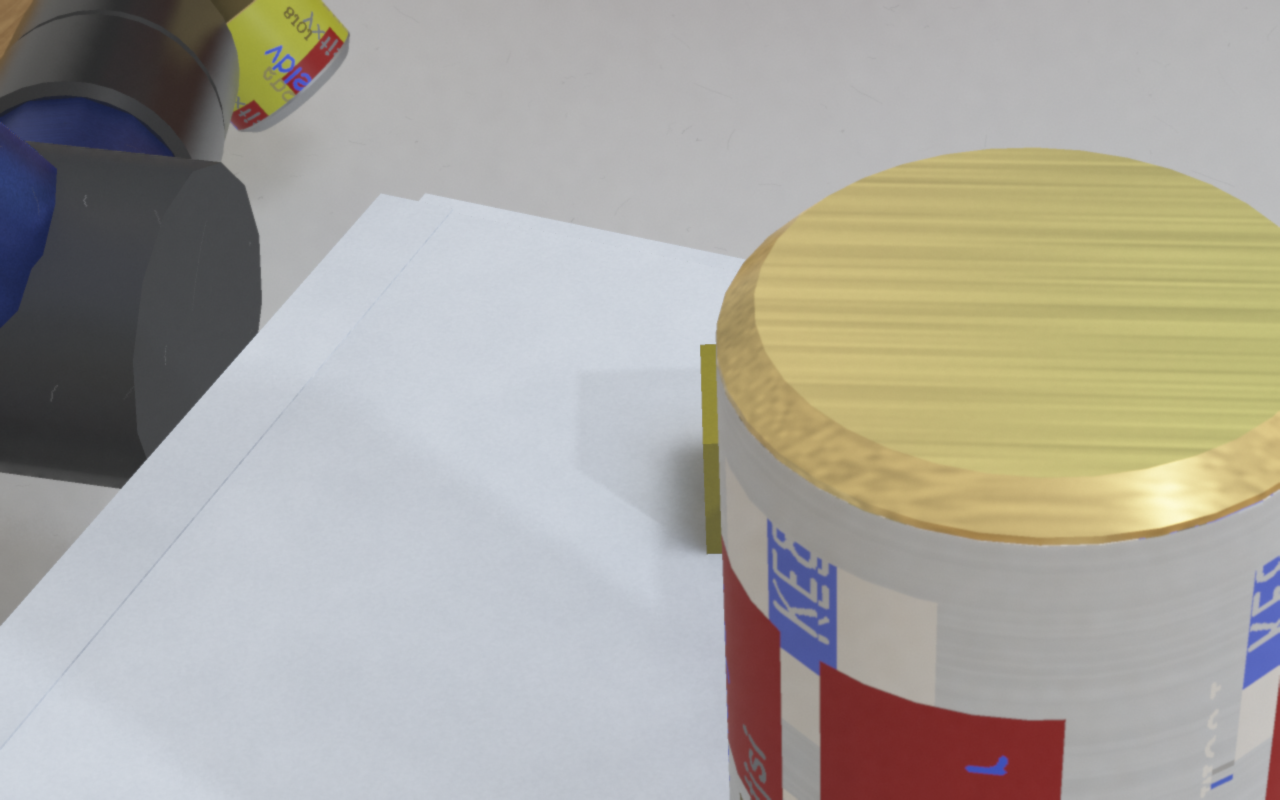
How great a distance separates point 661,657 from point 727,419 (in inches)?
5.77

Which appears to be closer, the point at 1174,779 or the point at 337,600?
the point at 1174,779

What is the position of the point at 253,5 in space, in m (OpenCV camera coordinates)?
(-0.133, -0.136, 1.032)

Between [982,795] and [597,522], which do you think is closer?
[982,795]

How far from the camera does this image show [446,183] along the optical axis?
1129 mm

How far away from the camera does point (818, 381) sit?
0.973 feet

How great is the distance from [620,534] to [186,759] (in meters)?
0.079

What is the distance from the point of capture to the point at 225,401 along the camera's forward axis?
50.1 centimetres

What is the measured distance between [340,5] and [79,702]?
32.44 inches

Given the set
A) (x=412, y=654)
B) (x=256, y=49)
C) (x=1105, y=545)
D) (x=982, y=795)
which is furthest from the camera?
(x=256, y=49)

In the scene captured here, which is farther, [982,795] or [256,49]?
[256,49]

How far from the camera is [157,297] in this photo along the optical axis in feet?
2.346

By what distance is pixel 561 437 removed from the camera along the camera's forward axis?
490 mm

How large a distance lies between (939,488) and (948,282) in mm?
32

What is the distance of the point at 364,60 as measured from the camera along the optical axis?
3.951 feet

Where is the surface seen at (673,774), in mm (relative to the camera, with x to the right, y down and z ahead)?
(5, 53, 427)

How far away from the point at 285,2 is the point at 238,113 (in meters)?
0.043

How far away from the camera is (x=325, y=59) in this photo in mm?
1046

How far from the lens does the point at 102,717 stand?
1.448 ft

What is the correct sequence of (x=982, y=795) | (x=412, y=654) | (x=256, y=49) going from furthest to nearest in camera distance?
(x=256, y=49), (x=412, y=654), (x=982, y=795)

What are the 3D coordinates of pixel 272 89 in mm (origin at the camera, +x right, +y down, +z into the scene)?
(-127, -108, 1041)

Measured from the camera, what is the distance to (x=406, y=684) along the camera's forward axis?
0.444 meters

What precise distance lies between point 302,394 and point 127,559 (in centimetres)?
4.8
